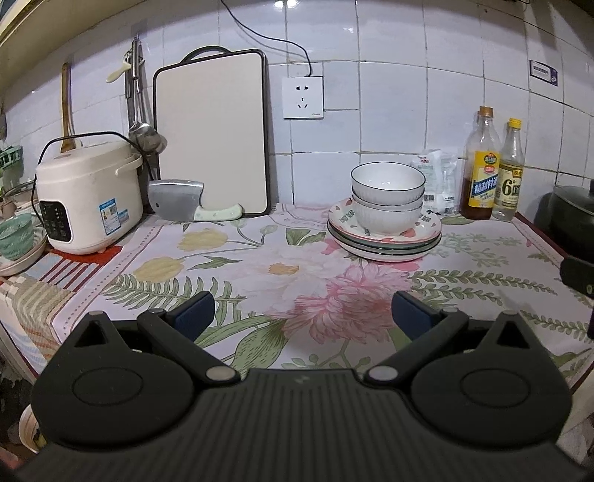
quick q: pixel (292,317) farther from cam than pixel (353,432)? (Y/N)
Y
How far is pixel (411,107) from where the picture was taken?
about 53.0 cm
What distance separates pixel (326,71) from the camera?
about 51.7 cm
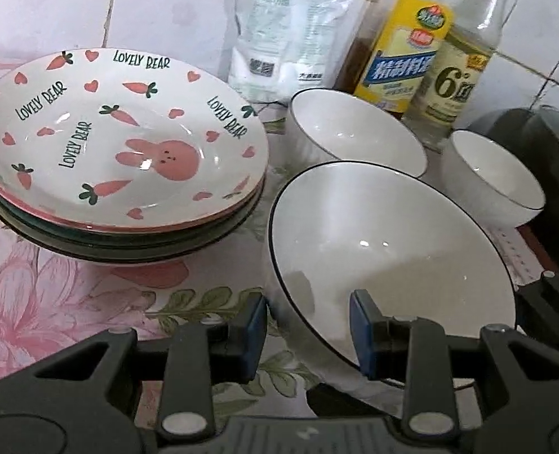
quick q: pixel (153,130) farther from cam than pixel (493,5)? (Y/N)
N
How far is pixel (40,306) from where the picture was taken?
about 19.8 cm
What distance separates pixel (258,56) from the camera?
about 36.7 cm
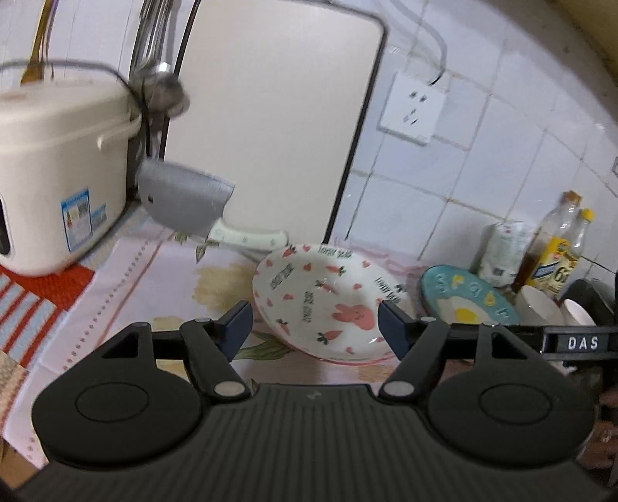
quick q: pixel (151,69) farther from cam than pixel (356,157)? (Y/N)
N
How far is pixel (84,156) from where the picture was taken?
about 23.2 cm
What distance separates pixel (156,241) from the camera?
about 35.9 cm
